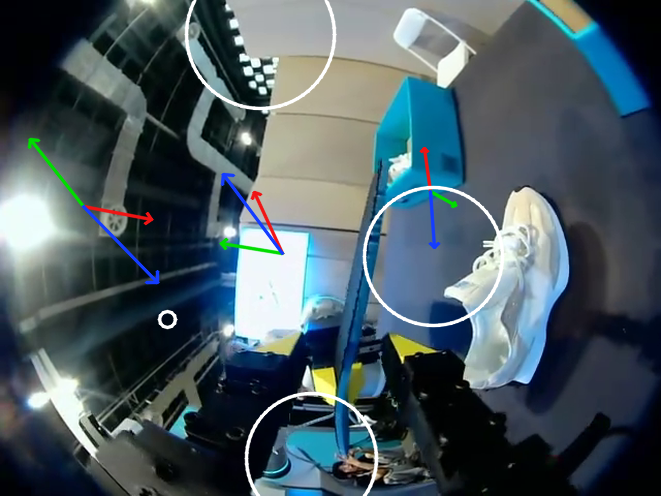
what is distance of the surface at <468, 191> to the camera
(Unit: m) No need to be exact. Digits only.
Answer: 0.4
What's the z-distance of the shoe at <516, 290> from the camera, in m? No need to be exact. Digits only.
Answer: 0.2
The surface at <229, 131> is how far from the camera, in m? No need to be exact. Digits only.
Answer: 4.7
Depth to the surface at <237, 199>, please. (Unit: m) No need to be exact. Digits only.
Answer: 5.3
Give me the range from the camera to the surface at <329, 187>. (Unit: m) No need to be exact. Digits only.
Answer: 2.3
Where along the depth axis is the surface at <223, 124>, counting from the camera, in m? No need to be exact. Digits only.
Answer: 4.3
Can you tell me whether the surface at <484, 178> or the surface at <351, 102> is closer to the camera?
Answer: surface at <484, 178>
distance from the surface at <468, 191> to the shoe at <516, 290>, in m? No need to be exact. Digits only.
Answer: 0.3
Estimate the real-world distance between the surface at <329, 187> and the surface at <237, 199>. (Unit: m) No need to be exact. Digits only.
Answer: 4.2
